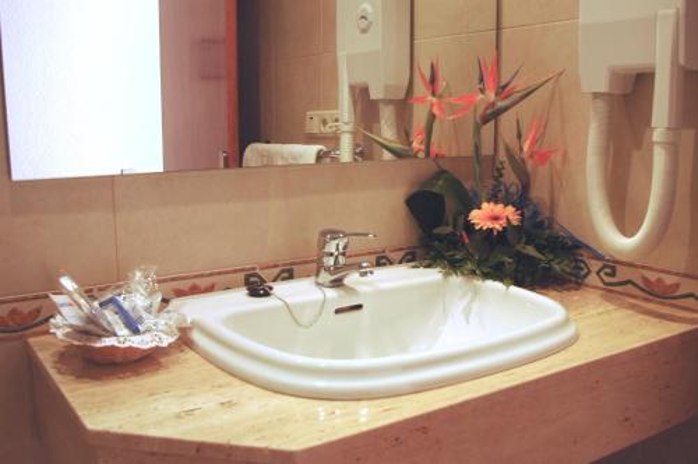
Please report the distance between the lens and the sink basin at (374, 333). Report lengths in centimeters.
Approx. 187.6 centimeters.

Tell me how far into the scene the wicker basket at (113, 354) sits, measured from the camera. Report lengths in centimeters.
Approx. 156.9 centimeters.

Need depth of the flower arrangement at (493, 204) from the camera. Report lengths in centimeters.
Approx. 199.2 centimeters.

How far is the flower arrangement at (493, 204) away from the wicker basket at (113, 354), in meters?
Approx. 0.770 meters.

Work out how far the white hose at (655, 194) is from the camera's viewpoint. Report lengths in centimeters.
Approx. 181.6 centimeters.

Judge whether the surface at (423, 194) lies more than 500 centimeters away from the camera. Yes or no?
No.

